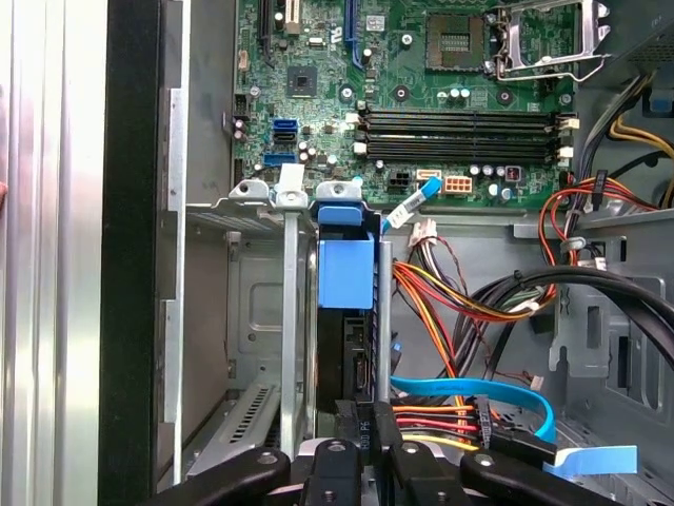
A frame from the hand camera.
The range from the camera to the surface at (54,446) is 31.9 cm.
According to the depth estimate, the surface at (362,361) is 16.4 cm from the camera.
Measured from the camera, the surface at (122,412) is 14.3 cm away.
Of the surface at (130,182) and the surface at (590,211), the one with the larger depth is the surface at (590,211).
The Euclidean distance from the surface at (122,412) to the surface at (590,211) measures 29.4 cm.
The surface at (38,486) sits 31.9 cm from the camera.
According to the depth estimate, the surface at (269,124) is 29.9 cm from the camera.
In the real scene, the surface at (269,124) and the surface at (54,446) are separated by 29.6 cm, point to point.
